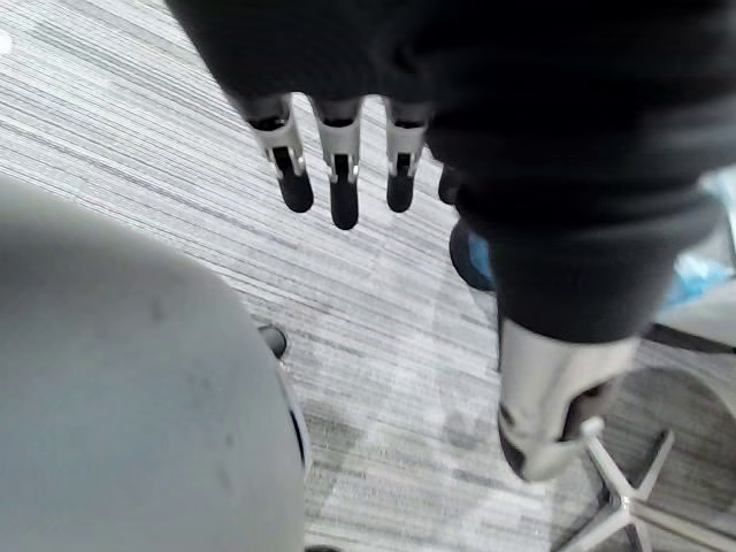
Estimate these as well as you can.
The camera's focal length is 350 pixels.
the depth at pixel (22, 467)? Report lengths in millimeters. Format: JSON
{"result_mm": 80}
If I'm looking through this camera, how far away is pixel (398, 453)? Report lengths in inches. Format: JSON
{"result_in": 23.3}
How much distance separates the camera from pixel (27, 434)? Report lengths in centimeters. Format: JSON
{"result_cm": 8.3}
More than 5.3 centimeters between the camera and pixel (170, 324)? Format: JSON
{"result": true}
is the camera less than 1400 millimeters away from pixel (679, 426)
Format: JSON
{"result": true}
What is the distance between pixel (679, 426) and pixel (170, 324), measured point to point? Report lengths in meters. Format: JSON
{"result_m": 1.115}
